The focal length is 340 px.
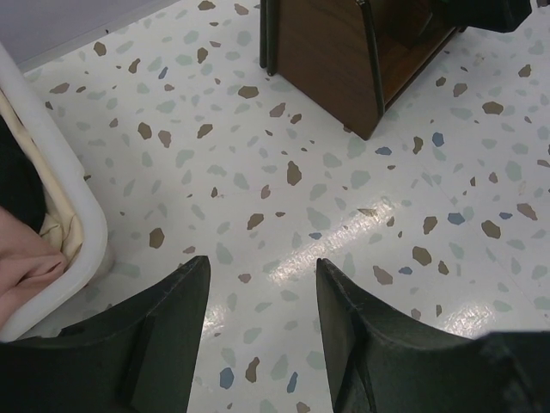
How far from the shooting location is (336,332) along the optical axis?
0.098 metres

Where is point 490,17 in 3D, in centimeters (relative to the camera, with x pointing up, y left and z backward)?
(15.2, -16.7, -26.4)

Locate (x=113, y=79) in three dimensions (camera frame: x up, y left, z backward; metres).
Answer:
(0.138, 0.178, -0.354)

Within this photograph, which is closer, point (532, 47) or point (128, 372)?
point (128, 372)

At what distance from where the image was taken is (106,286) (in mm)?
293

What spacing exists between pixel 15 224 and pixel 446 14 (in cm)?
37.0

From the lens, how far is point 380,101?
27.6 centimetres

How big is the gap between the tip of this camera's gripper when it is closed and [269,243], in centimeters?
15.5

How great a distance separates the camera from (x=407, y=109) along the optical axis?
1.119 feet

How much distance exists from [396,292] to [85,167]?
315mm

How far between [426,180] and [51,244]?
312mm

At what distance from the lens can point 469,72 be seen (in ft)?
1.160

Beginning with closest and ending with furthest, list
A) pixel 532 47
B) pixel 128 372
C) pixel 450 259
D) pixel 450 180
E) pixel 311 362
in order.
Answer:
pixel 128 372, pixel 311 362, pixel 450 259, pixel 450 180, pixel 532 47

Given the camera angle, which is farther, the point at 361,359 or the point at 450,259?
the point at 450,259

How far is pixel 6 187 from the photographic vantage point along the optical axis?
20.5 centimetres

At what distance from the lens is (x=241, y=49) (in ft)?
1.193

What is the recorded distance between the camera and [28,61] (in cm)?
36.3

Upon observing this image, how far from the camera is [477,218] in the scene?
30.8cm

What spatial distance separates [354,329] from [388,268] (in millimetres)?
234

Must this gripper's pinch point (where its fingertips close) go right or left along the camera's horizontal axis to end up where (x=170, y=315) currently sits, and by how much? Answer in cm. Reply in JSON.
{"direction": "left", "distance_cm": 2.3}

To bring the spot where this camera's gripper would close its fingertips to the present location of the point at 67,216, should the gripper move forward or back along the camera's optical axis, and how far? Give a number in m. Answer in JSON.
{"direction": "forward", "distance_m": 0.069}

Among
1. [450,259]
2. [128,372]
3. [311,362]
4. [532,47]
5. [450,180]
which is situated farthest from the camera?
[532,47]

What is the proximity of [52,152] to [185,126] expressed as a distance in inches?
5.56

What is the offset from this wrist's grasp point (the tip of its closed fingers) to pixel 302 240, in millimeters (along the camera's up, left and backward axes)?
(-4, -28, -155)

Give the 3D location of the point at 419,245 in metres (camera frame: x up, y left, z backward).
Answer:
(-0.033, -0.126, -0.301)

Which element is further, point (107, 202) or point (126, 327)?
point (107, 202)

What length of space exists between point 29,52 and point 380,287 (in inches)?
17.65
